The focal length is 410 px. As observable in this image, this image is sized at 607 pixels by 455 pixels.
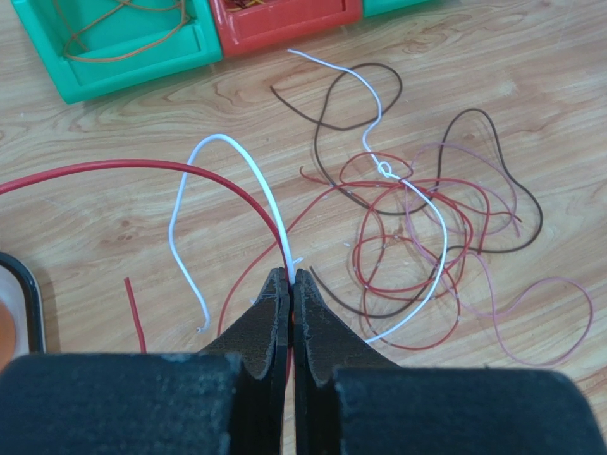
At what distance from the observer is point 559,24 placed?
391 millimetres

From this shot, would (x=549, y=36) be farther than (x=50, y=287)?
Yes

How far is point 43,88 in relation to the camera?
0.323 metres

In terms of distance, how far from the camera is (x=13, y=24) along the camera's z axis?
1.124 feet

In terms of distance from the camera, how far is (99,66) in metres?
0.283

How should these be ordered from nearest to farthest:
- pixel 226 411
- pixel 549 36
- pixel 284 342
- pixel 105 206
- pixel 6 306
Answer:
pixel 226 411 < pixel 284 342 < pixel 6 306 < pixel 105 206 < pixel 549 36

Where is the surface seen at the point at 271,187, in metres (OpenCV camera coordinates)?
(-0.024, -0.030, 0.309)

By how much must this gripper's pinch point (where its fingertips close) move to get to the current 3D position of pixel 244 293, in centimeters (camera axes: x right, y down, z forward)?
(-3.6, 2.5, 13.0)

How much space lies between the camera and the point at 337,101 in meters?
0.341

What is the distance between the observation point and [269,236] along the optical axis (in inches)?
11.62

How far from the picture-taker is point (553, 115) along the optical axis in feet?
1.161

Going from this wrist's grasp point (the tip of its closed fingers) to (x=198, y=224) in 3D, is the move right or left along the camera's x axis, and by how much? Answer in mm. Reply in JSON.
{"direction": "left", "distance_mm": 72}

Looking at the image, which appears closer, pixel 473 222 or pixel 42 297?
pixel 42 297

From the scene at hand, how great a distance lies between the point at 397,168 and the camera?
323 millimetres

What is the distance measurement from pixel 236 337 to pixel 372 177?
251 mm

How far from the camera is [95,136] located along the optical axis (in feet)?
1.024

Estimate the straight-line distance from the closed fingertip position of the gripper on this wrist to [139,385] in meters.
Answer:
0.118

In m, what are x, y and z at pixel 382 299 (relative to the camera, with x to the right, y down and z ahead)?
(0.055, 0.050, 0.286)

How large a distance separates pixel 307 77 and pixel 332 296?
18.6cm

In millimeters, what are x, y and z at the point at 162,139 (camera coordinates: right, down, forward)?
(-109, -68, 316)

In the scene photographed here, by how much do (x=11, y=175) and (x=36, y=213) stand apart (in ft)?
0.124

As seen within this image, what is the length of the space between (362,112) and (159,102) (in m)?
0.165

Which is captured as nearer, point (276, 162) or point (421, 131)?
point (276, 162)

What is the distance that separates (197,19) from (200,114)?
2.67 inches

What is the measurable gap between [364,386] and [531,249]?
0.322 meters

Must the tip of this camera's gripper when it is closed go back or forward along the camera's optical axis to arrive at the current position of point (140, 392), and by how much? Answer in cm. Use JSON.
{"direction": "back", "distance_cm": 11.8}

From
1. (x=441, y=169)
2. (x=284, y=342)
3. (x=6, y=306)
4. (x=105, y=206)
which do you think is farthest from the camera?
(x=441, y=169)
